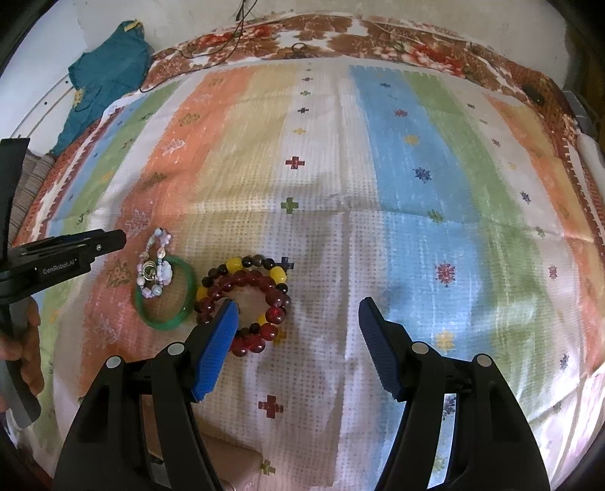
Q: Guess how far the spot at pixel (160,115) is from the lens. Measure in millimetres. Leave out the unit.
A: 337
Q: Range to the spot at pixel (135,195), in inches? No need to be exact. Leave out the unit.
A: 10
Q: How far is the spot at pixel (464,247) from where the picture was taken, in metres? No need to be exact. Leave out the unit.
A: 0.19
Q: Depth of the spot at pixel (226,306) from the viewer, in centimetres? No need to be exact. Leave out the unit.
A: 11
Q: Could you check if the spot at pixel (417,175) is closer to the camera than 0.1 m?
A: No
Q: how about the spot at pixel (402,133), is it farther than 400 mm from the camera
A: No
